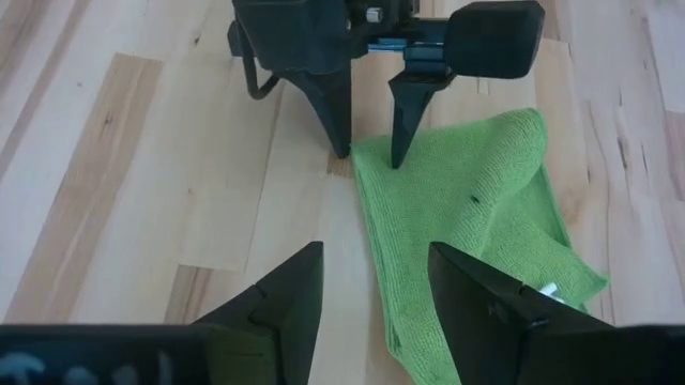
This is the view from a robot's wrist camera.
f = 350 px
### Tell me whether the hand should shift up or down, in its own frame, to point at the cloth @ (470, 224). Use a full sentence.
For pointing at the cloth @ (470, 224), the required vertical shift in gripper coordinates is down.

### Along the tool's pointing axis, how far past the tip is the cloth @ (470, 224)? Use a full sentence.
Measured along the approach axis, the fingertips are short of the cloth @ (470, 224) by 12.3 cm.

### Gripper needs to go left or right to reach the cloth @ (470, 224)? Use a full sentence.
Relative to the gripper, the cloth @ (470, 224) is on the right.

